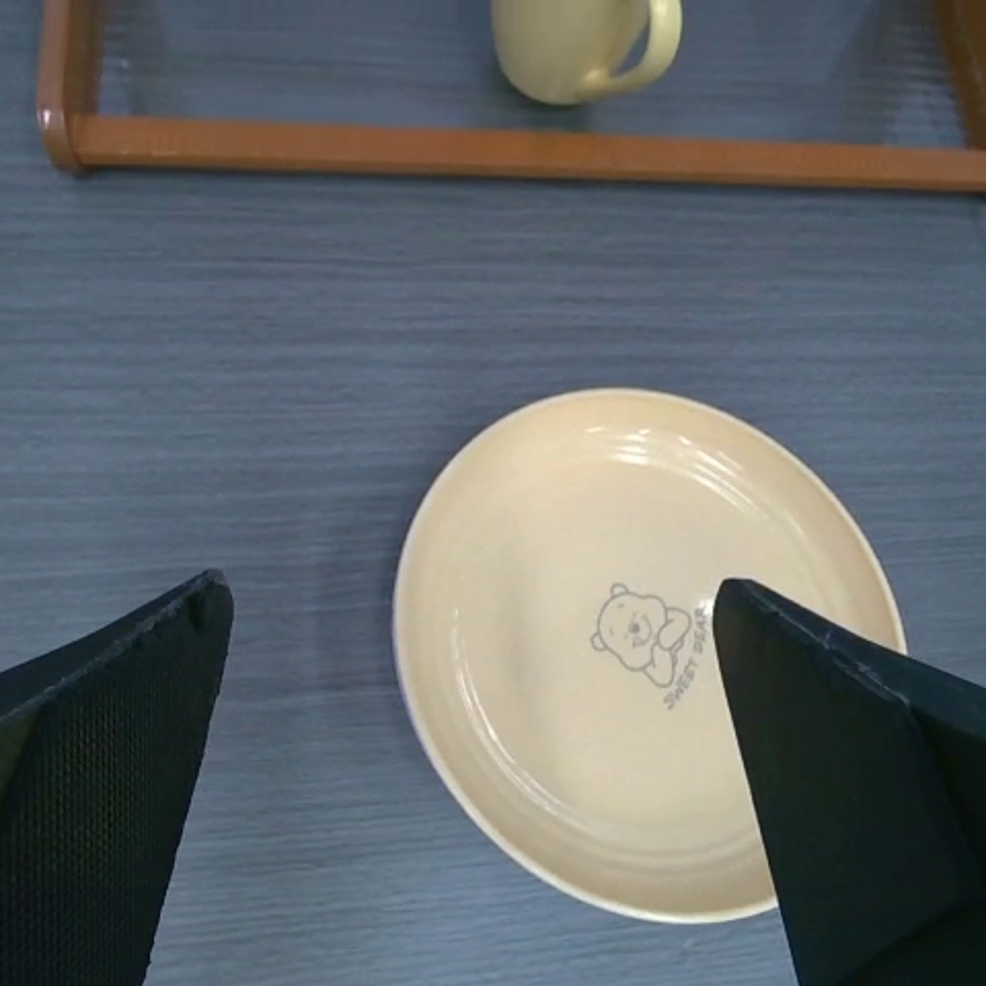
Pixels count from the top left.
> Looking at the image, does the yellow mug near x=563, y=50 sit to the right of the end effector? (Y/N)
Y
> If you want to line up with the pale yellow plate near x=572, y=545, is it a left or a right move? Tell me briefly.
Pretty sure it's right.
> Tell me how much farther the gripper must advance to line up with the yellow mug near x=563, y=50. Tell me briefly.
The yellow mug near x=563, y=50 is 30 centimetres ahead.
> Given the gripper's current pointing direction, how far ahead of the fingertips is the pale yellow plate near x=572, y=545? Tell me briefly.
12 centimetres ahead.
